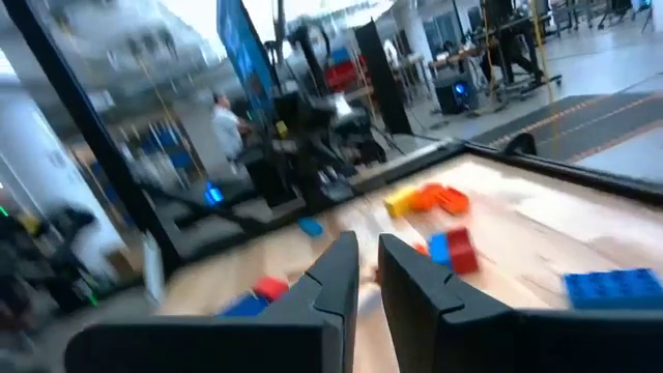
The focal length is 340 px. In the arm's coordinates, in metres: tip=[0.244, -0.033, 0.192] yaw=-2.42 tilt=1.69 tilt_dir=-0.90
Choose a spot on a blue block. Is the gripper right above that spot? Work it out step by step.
Blue block: at (625, 289)
Where the gripper would land: below the picture
Error right in the picture ≈ 0.165 m
Error up in the picture ≈ 0.142 m
Picture right, in the arm's axes = (cos(yaw), sin(yaw)) = (cos(-2.42), sin(-2.42)) = (-0.751, -0.661)
Picture up, in the arm's axes = (-sin(yaw), cos(yaw)) = (0.661, -0.751)
Move = error right × picture right + error up × picture up = 0.165 × (-0.751, -0.661) + 0.142 × (0.661, -0.751) = (-0.030, -0.216) m
New position = tip + move = (0.244, -0.033) + (-0.030, -0.216) = (0.214, -0.249) m
Length of the move = √((-0.030)² + (-0.216)²) = 0.218 m
Lined up (within 0.02 m)? 0.218 ≥ 0.02, so no
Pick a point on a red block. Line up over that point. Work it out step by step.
Red block: at (270, 288)
Where the gripper would land: below the picture
Error right in the picture ≈ -0.177 m
Error up in the picture ≈ 0.327 m
Picture right, in the arm's axes = (cos(yaw), sin(yaw)) = (cos(-2.42), sin(-2.42)) = (-0.751, -0.661)
Picture up, in the arm's axes = (-sin(yaw), cos(yaw)) = (0.661, -0.751)
Move = error right × picture right + error up × picture up = -0.177 × (-0.751, -0.661) + 0.327 × (0.661, -0.751) = (0.349, -0.129) m
New position = tip + move = (0.244, -0.033) + (0.349, -0.129) = (0.593, -0.162) m
Length of the move = √(0.349² + (-0.129)²) = 0.372 m
Lined up to begin with (within 0.02 m)? 0.372 ≥ 0.02, so no
